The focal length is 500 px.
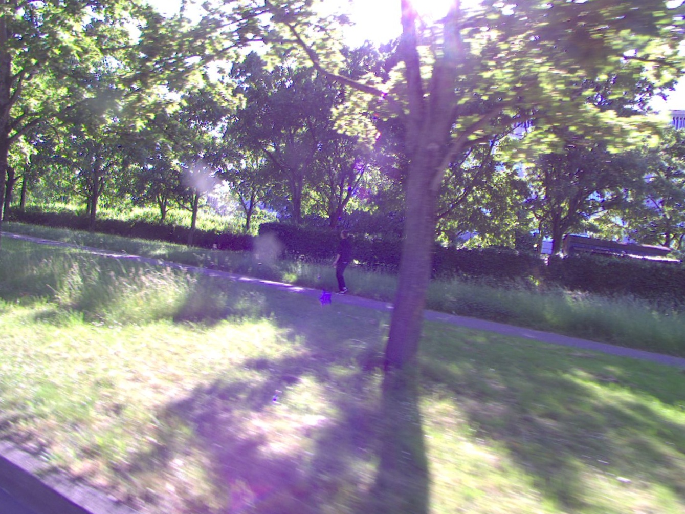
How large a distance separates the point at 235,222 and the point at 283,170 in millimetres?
10945

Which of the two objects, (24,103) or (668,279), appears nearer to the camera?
(24,103)

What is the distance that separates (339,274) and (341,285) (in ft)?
1.13

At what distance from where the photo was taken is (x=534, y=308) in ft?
43.4

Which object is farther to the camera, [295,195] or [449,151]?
[295,195]

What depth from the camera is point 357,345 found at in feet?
23.6

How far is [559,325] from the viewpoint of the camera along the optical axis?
1264 centimetres

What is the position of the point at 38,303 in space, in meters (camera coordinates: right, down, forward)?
(-4.44, 0.65, 7.21)

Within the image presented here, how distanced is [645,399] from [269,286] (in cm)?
1024

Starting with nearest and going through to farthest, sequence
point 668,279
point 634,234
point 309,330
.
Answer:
point 309,330
point 668,279
point 634,234

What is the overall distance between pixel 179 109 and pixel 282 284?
832 cm

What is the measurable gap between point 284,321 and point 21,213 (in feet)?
139

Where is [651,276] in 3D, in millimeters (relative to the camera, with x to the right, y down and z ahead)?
(12687, 745, 21205)

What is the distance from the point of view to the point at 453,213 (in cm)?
3450

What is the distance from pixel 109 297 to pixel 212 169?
2375 cm

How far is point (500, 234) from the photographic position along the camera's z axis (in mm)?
35740

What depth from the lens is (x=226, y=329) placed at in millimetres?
7123

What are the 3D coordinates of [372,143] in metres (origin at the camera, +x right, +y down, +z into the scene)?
(0.62, -2.29, 10.61)

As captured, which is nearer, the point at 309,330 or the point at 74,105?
the point at 309,330

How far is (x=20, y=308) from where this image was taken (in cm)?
686

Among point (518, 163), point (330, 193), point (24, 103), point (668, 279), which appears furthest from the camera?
point (330, 193)

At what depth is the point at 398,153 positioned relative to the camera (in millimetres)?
21274

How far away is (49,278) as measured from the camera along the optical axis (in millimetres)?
8375
